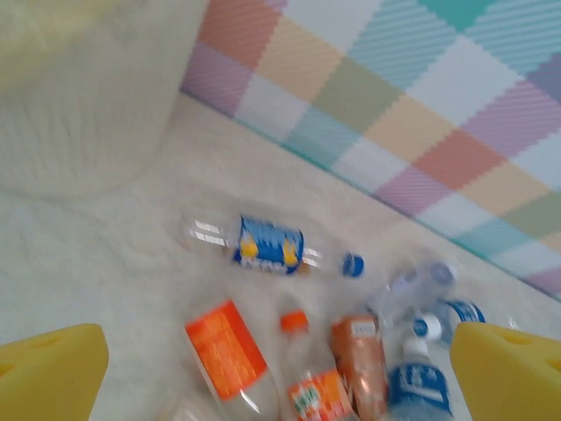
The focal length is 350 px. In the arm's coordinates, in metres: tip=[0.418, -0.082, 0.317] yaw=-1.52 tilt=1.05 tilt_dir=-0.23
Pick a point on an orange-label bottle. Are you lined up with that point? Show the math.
Orange-label bottle: at (226, 350)
Going straight down, the gripper lands at: (141, 394)
Offset right in the picture ≈ 0.060 m
Offset up in the picture ≈ 0.034 m
Picture right, in the arm's axes = (cos(yaw), sin(yaw)) = (cos(-1.52), sin(-1.52)) = (0.051, -0.999)
Picture up, in the arm's axes = (-sin(yaw), cos(yaw)) = (0.999, 0.051)
Move = offset right × picture right + offset up × picture up = 0.060 × (0.051, -0.999) + 0.034 × (0.999, 0.051) = (0.037, -0.058) m
Goal = tip + move = (0.418, -0.082) + (0.037, -0.058) = (0.455, -0.140) m
Distance to move = √(0.037² + (-0.058)²) = 0.069 m
Lined up (within 0.02 m)? 0.069 ≥ 0.02, so no
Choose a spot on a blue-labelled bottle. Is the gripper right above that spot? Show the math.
Blue-labelled bottle: at (419, 398)
Going straight down, the gripper lands at: (141, 394)
Offset right in the picture ≈ 0.284 m
Offset up in the picture ≈ -0.004 m
Picture right, in the arm's axes = (cos(yaw), sin(yaw)) = (cos(-1.52), sin(-1.52)) = (0.051, -0.999)
Picture up, in the arm's axes = (-sin(yaw), cos(yaw)) = (0.999, 0.051)
Move = offset right × picture right + offset up × picture up = 0.284 × (0.051, -0.999) + (-0.004) × (0.999, 0.051) = (0.010, -0.284) m
Goal = tip + move = (0.418, -0.082) + (0.010, -0.284) = (0.428, -0.366) m
Distance to move = √(0.010² + (-0.284)²) = 0.284 m
Lined up (within 0.02 m)? 0.284 ≥ 0.02, so no
